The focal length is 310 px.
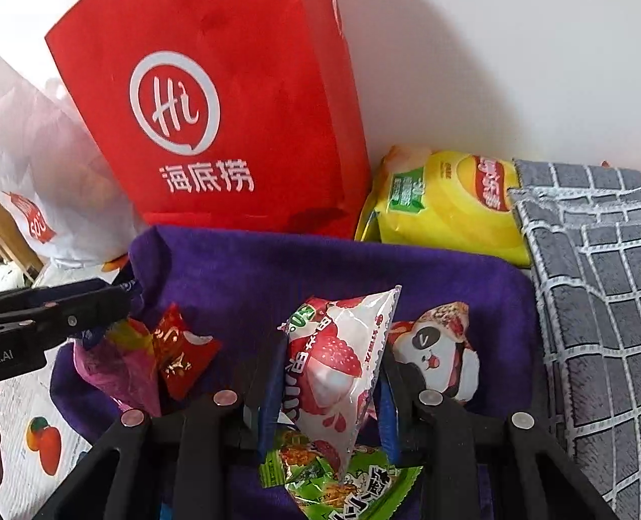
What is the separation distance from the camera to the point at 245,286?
0.834 ft

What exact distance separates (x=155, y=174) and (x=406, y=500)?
30.2 cm

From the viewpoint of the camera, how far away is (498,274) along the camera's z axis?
0.598ft

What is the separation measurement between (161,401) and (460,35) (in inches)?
15.01

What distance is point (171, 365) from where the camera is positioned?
19.5 cm

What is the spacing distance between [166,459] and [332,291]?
0.18 m

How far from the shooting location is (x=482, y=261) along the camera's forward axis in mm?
191

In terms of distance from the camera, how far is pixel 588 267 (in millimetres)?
162

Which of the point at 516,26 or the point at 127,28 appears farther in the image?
the point at 516,26

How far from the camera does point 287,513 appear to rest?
0.14m

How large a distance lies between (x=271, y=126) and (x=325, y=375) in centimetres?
14.6

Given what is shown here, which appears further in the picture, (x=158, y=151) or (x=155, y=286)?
(x=155, y=286)

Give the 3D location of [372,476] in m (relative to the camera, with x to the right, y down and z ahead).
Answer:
(0.023, 0.100, 0.117)

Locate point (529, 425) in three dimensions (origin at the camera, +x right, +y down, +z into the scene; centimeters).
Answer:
(5.5, 4.4, 6.0)

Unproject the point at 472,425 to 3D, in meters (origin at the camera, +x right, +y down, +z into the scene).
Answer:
(0.038, 0.042, 0.064)

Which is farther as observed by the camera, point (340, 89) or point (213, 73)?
point (340, 89)

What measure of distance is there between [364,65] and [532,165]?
171 millimetres

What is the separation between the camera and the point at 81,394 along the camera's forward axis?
19.1cm

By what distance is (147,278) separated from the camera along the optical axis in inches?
10.48

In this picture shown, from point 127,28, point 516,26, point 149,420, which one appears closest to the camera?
point 149,420

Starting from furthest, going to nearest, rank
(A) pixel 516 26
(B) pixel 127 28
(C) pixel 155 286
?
(C) pixel 155 286 > (A) pixel 516 26 > (B) pixel 127 28

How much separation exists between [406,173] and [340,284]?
105mm

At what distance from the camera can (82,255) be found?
30.8 centimetres
